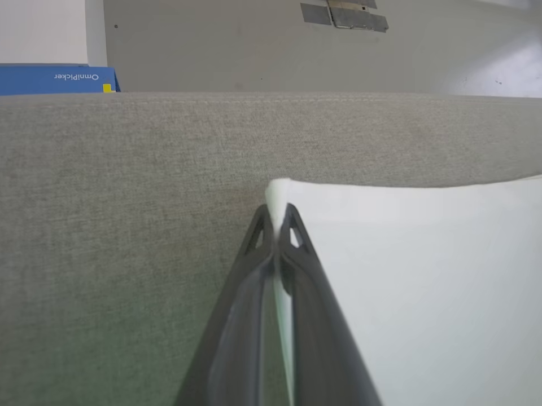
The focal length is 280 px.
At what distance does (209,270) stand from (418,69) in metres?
0.79

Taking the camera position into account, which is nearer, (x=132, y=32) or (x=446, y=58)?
(x=132, y=32)

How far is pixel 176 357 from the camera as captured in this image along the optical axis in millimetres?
98

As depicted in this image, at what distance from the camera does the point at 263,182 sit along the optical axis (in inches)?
5.24

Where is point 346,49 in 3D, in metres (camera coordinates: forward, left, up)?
(0.608, -0.166, 0.342)

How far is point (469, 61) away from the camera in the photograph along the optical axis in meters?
0.78

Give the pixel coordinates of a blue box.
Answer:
(14, 82)

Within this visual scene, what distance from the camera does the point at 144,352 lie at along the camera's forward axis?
95 millimetres

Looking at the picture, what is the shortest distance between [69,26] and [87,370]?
354mm

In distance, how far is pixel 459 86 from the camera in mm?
743

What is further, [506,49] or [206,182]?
[506,49]

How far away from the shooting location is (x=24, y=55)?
267mm

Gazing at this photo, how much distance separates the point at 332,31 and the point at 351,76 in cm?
10.8

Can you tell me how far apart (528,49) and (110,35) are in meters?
1.28

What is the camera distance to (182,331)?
0.10 metres

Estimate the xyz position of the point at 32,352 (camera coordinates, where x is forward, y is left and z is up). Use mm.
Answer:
(86, 77, -48)

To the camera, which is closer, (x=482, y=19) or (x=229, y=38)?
(x=229, y=38)

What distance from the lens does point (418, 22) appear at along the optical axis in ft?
2.36
